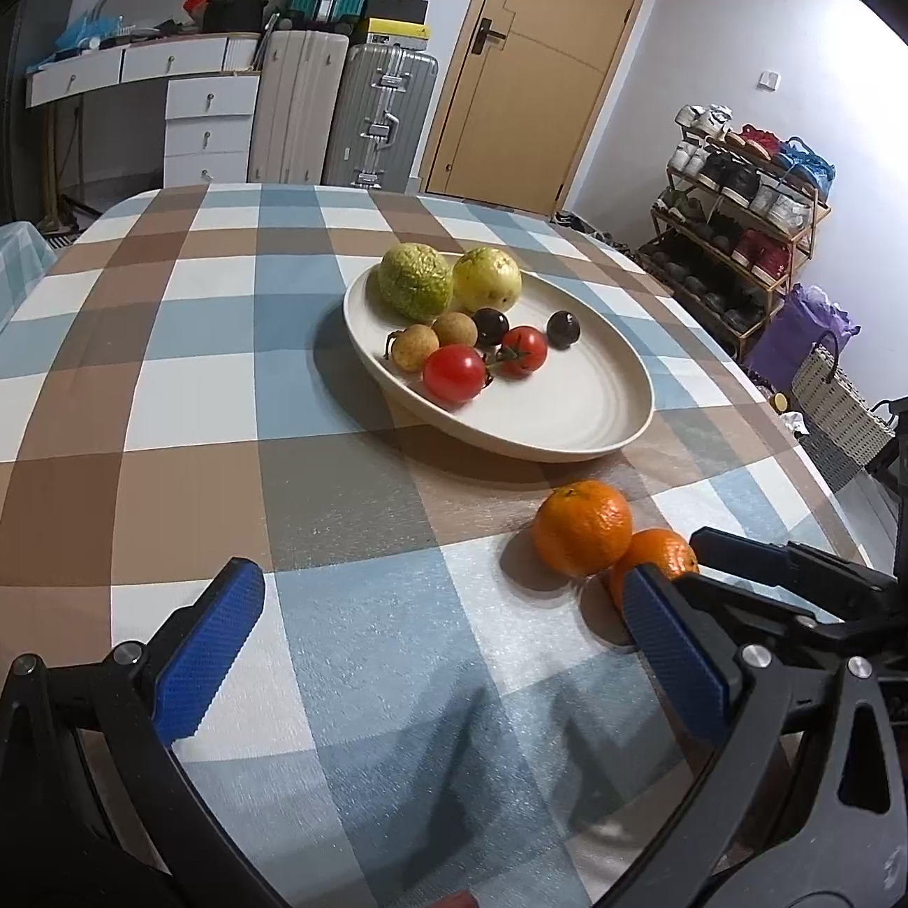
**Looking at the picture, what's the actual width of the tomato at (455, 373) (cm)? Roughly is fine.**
4 cm

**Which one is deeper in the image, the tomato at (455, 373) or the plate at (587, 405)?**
The plate

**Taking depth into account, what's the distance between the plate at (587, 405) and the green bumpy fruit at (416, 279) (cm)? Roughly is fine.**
15 cm

